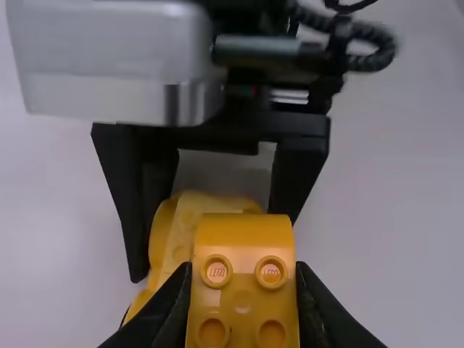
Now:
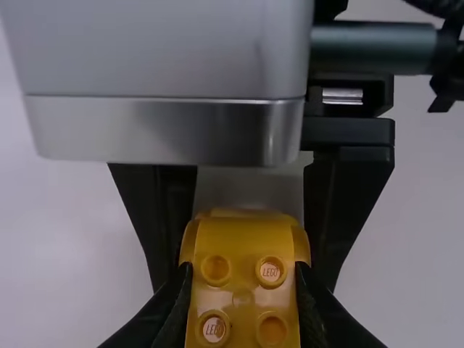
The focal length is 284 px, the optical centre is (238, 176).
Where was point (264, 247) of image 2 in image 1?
moved
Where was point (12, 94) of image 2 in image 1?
[15, 105]
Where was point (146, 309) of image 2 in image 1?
on the gripper
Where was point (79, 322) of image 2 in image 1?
[69, 303]
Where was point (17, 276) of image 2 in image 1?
[16, 264]
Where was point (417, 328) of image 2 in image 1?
[364, 309]
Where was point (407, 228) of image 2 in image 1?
[361, 224]
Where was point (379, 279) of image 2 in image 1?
[334, 267]
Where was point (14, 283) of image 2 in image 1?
[14, 270]
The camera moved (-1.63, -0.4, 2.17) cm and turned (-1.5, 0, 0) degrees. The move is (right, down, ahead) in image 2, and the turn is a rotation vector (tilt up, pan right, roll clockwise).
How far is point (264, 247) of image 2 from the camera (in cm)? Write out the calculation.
In image 1: it moved, so can't triangulate
Depth ≈ 9.3 cm
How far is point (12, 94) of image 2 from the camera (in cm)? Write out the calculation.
In image 1: (15, 105)
Lens distortion: small
With the camera's turn undone = (15, 105) rotated by (1.5, 0, 0) degrees = (13, 97)
Shift in y = 97 - 94 = 3 px, too small to triangulate
Depth ≈ 20.0 cm
